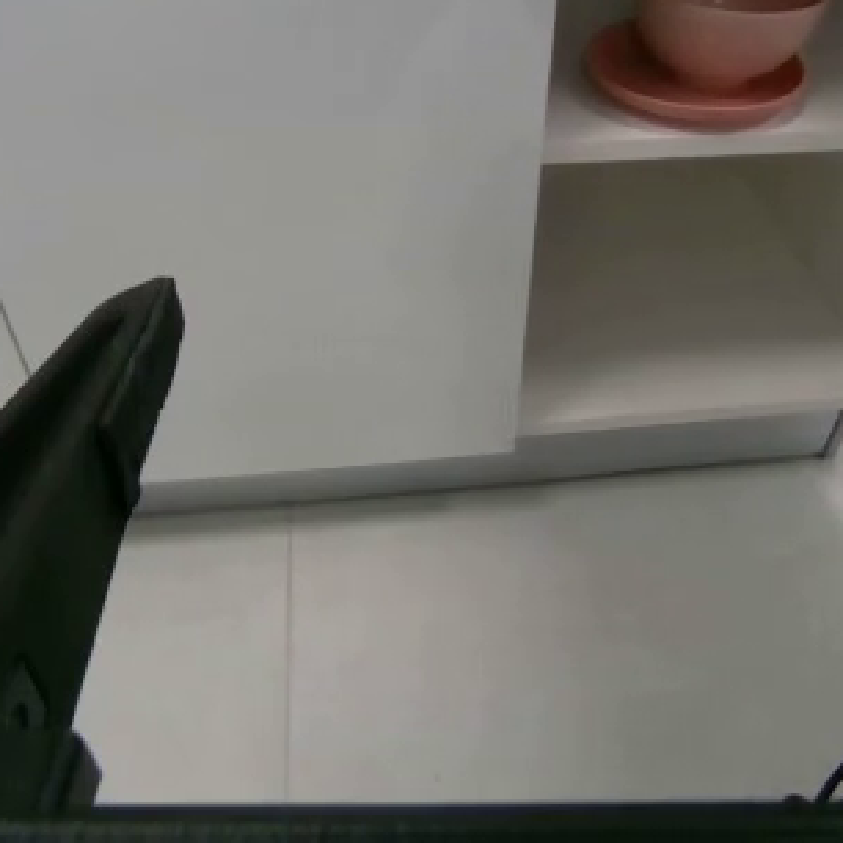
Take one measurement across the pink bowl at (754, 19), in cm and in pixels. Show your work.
True span ≈ 13.1 cm
Edge pixels: (637, 19), (819, 19)
Span in pixels = 819 - 637 = 182 px
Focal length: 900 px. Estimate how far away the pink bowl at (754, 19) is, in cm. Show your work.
Distance from the camera = focal length * true span / span in pixels = 900 * 13.1 / 182 = 64.8 cm
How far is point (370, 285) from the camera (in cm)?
67.0
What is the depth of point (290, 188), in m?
0.611
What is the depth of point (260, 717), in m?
0.742
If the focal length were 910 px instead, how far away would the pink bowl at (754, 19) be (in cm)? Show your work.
Distance from the camera = focal length * true span / span in pixels = 910 * 13.1 / 182 = 65.5 cm
